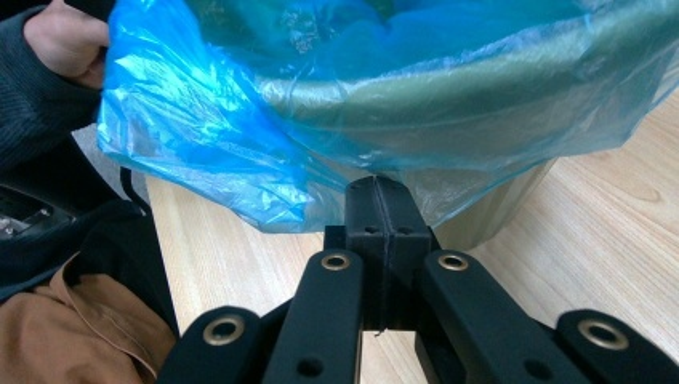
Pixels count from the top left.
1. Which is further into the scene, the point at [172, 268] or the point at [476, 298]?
the point at [172, 268]
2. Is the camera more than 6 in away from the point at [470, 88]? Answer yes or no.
no
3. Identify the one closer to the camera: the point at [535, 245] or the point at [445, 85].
the point at [445, 85]
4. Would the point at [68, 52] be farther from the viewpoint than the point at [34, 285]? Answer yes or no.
no
